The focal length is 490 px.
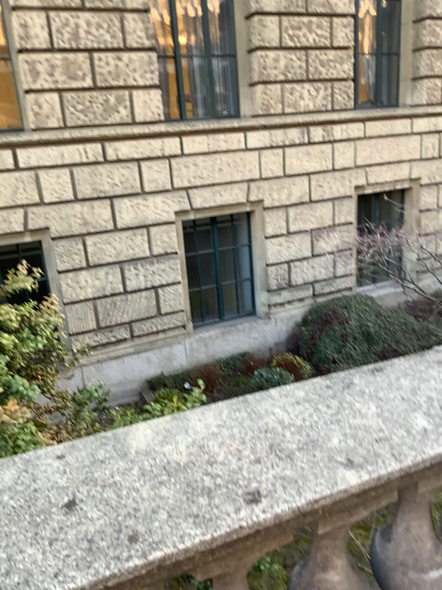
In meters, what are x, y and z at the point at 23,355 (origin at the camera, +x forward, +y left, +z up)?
(2.06, 0.83, -0.28)

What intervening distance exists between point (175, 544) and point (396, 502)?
0.71 m

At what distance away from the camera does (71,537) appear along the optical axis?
2.28ft

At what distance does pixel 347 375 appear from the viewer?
1126 mm

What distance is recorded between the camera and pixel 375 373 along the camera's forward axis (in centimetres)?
113

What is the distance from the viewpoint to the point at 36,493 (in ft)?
2.54

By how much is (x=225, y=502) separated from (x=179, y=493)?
8cm

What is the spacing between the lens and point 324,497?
78cm

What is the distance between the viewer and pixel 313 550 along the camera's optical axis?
112 centimetres

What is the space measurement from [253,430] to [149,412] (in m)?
0.58

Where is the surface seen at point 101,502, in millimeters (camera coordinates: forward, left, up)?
(756, 185, -332)

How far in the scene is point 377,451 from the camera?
874 millimetres

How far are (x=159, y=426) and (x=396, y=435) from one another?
1.49 ft

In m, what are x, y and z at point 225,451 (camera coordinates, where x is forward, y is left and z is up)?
(0.87, -0.01, -0.29)

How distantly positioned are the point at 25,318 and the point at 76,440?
1142 millimetres

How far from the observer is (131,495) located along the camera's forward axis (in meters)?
0.77

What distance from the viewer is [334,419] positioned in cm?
96
